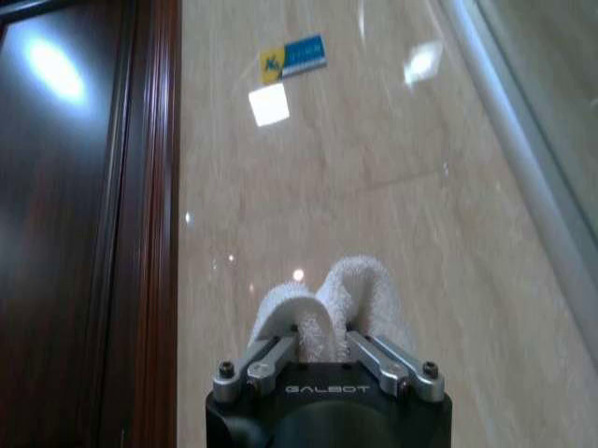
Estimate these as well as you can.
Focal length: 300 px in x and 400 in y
How far off is the towel at (330, 299) from the surface at (465, 136)?
A. 602 millimeters
B. 407 millimeters
B. 407 millimeters
dist the surface at (375, 299) to the surface at (47, 247)?
A. 733 millimeters
B. 251 millimeters
C. 429 millimeters
A. 733 millimeters
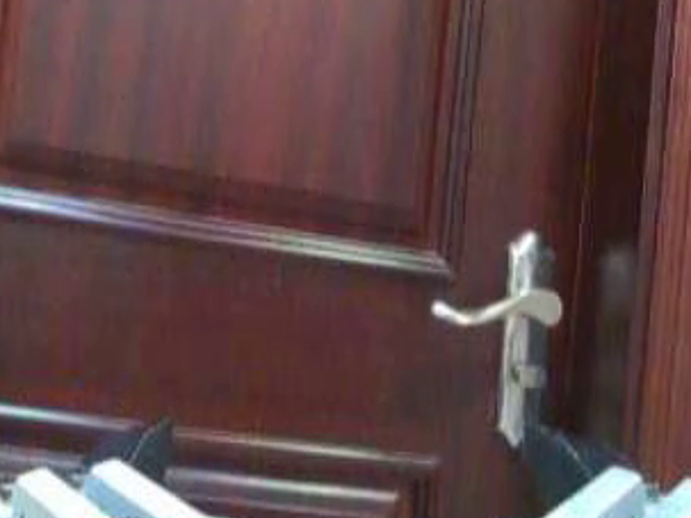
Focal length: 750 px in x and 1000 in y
How far off is the handle at (509, 325) from the door at (233, 49)?
A. 916 millimeters
B. 531 millimeters
C. 308 millimeters
D. 178 millimeters
C. 308 millimeters
dist the surface at (106, 284) to the surface at (208, 58)?
A. 90 millimeters
B. 170 millimeters
C. 609 millimeters
D. 322 millimeters
B. 170 millimeters
